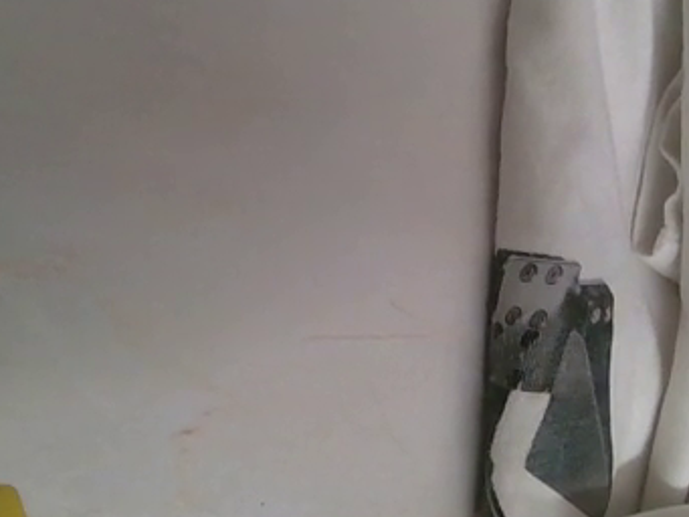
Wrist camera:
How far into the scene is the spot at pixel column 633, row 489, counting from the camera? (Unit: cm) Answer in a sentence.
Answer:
From the viewpoint of this photo, the spot at pixel column 633, row 489 is 19.7 centimetres away.
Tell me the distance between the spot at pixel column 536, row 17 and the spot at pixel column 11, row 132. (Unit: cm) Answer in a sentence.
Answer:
The real-world distance between the spot at pixel column 536, row 17 and the spot at pixel column 11, row 132 is approximately 10.6 centimetres.
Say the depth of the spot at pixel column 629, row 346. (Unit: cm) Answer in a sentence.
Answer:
In camera coordinates, the spot at pixel column 629, row 346 has a depth of 19.0 centimetres.
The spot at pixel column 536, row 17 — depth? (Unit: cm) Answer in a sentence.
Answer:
From where the picture was taken, the spot at pixel column 536, row 17 is about 16.4 centimetres away.
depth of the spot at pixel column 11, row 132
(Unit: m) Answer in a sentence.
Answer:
The estimated depth of the spot at pixel column 11, row 132 from the camera is 0.116 metres.
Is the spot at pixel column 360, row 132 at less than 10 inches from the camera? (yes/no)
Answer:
yes
